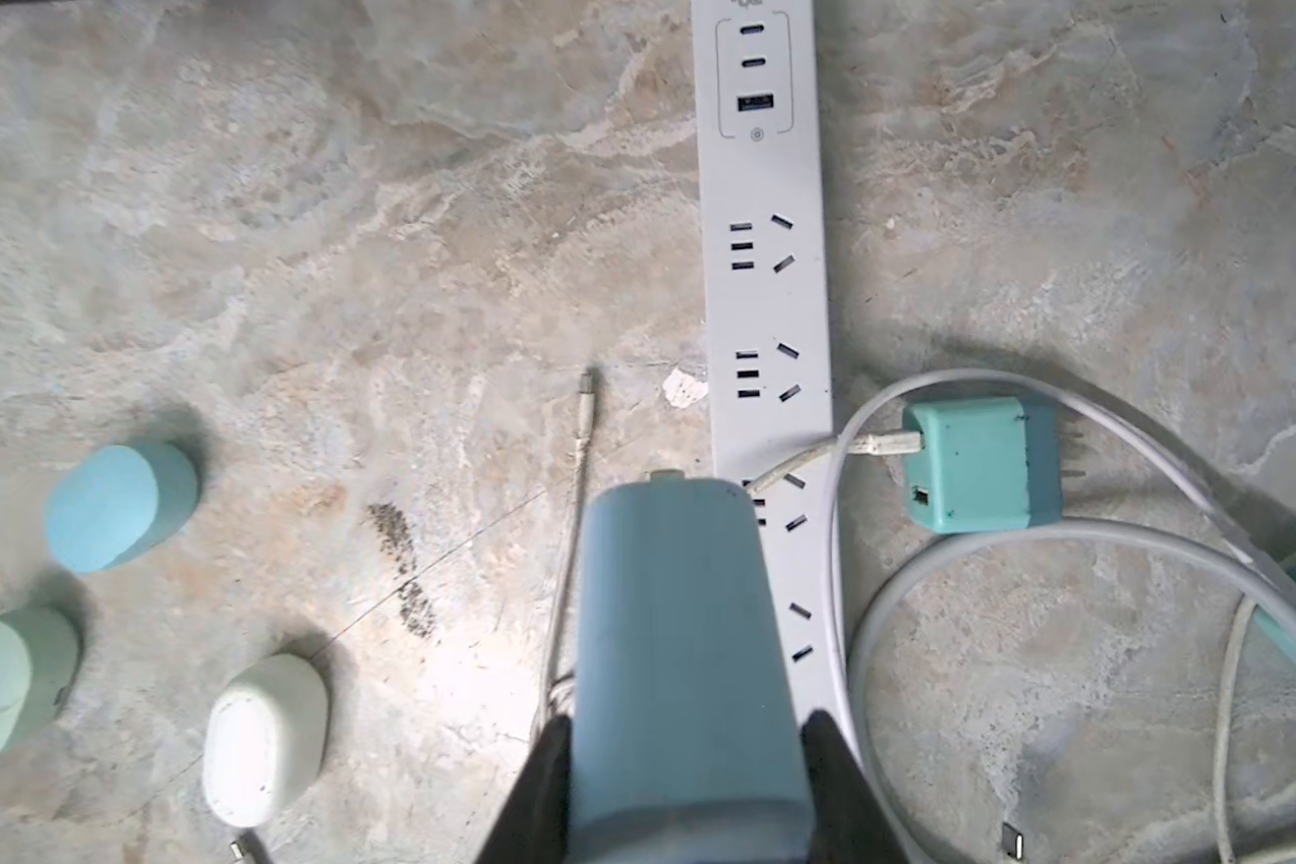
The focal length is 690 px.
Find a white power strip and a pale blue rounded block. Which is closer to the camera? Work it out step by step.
White power strip: at (773, 415), depth ≈ 24.5 cm
Pale blue rounded block: at (122, 501), depth ≈ 28.9 cm
Comparison: 24.5 < 28.9
Closer to the camera: white power strip
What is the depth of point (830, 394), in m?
0.242
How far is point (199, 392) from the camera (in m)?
0.312
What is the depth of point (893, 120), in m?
0.265
